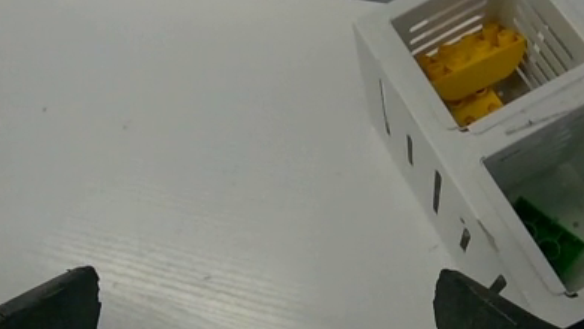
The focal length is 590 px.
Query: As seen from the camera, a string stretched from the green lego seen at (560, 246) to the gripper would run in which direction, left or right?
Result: Left
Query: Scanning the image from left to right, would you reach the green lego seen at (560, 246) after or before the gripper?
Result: After
